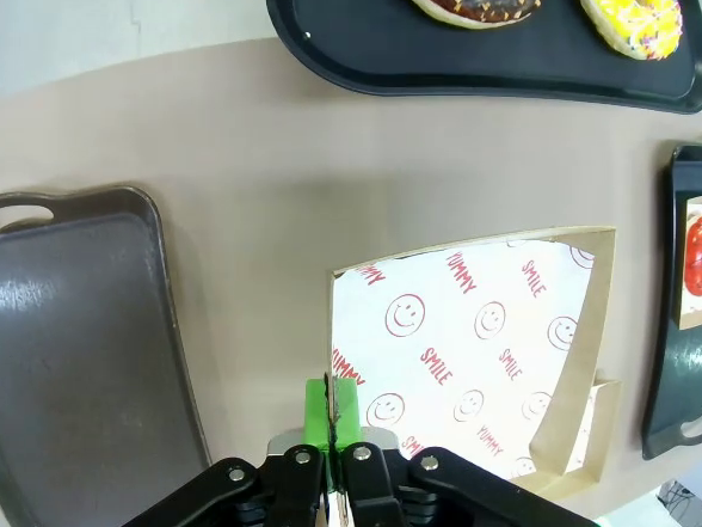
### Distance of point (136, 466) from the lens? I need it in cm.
about 34.3 cm

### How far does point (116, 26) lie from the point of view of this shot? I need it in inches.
about 11.3 in

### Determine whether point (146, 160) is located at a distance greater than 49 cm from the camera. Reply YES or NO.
NO

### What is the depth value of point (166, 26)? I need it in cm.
about 29.5 cm

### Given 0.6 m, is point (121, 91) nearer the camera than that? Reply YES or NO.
YES

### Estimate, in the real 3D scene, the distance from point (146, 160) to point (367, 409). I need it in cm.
about 26.0 cm

